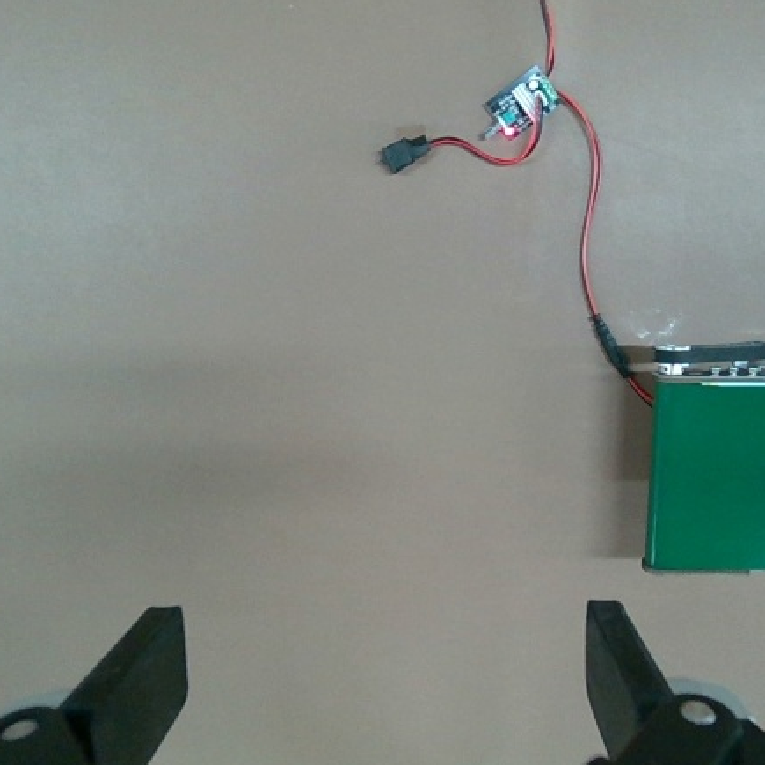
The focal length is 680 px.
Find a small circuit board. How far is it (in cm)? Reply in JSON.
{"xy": [530, 95], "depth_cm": 53.0}
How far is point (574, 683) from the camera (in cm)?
62.3
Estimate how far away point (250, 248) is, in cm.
55.8
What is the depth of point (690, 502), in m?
0.523
